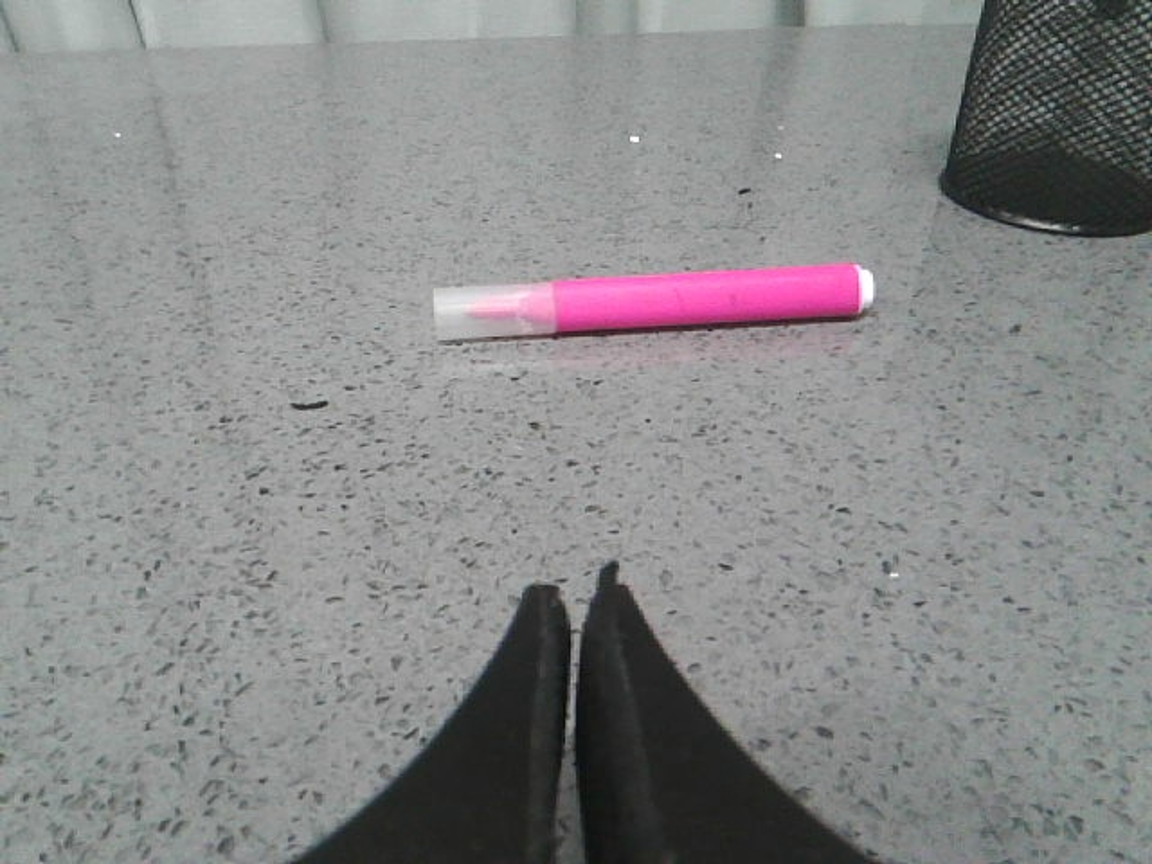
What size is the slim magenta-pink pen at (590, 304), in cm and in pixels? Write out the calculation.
Real span ≈ 13.1 cm
Edge pixels: (434, 314), (873, 288)
Span in the image = sqrt((873 - 434)^2 + (314 - 288)^2) = 440 px
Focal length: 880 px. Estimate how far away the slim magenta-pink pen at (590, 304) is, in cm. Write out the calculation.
Depth = focal length * real span / span in the image = 880 * 13.1 / 440 = 26.2 cm
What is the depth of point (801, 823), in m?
0.067
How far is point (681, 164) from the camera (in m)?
0.383
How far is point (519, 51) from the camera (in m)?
0.546
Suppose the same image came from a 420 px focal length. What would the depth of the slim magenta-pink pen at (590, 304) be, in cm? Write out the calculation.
Depth = focal length * real span / span in the image = 420 * 13.1 / 440 = 12.5 cm
